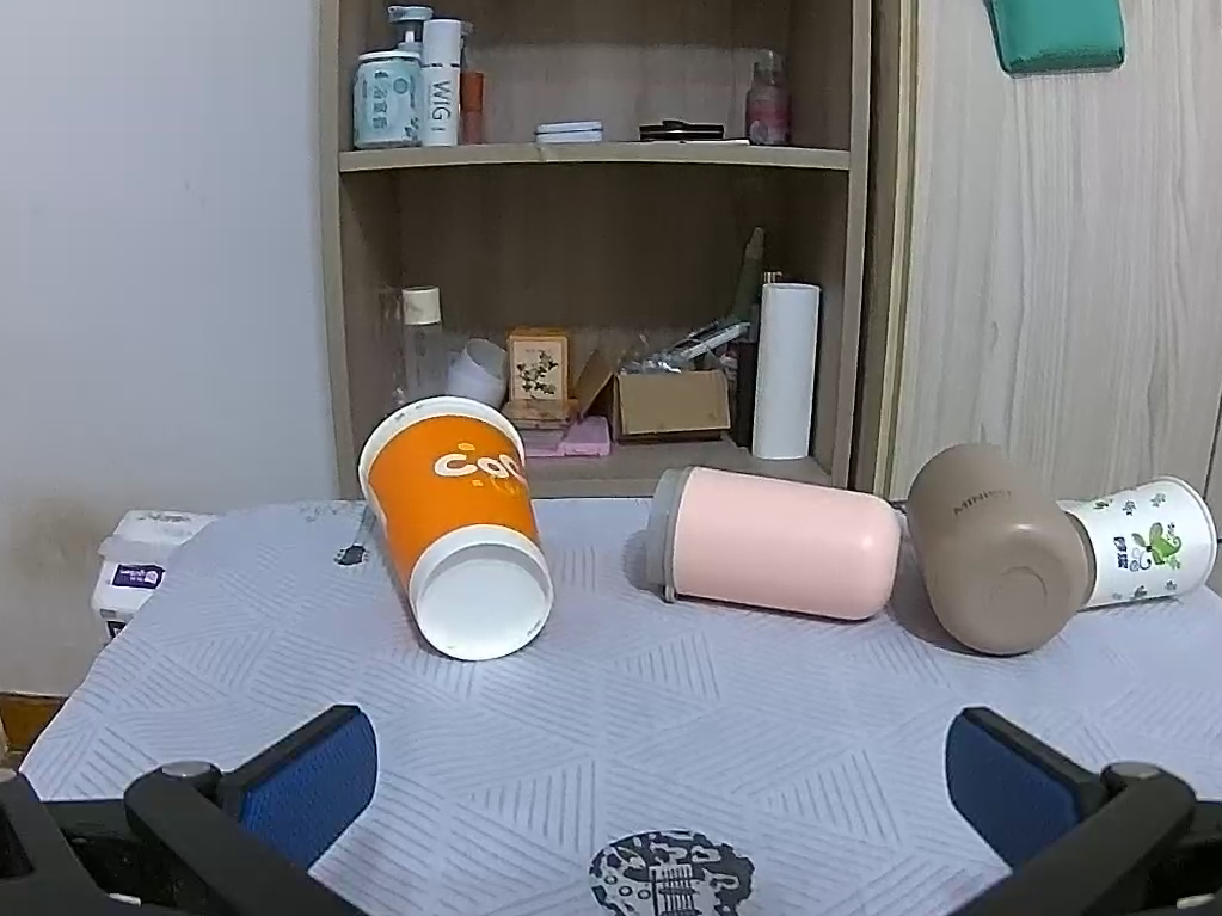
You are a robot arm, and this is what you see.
- If you walked around to the far side and faced the camera, would the orange cup at (444, 473) be on your right or left relative to the taupe cup at (1001, 559)?
- right
- To slide the white paper cup at (1154, 538) toward the centre of the photo, which side of it should you push on, right or left?
- right
- Suppose the arm on whichever side of the frame is closer handles the white paper cup at (1154, 538). Is that the left-side arm?
- no
- A tray lid slides in from the camera's right side. Which is hidden first: the orange cup at (444, 473) or the taupe cup at (1001, 559)?
- the taupe cup
